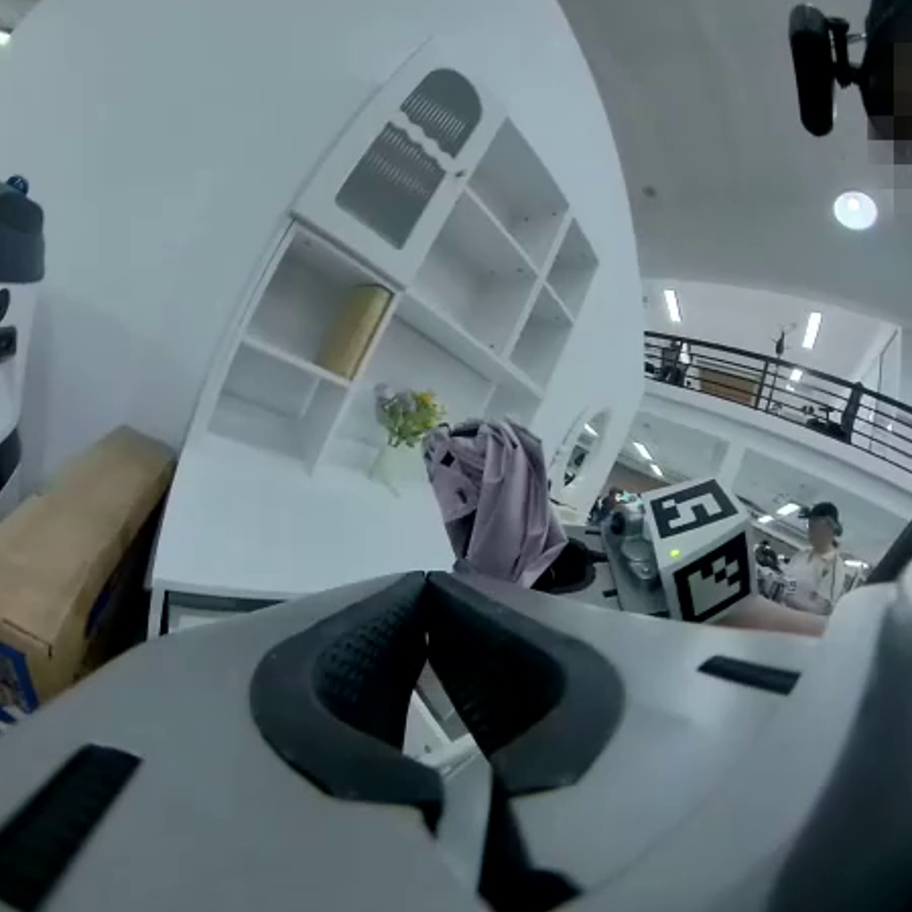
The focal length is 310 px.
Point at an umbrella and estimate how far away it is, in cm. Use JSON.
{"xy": [498, 498], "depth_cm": 16.8}
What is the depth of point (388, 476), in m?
1.029
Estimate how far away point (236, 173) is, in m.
0.575
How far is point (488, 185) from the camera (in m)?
0.967
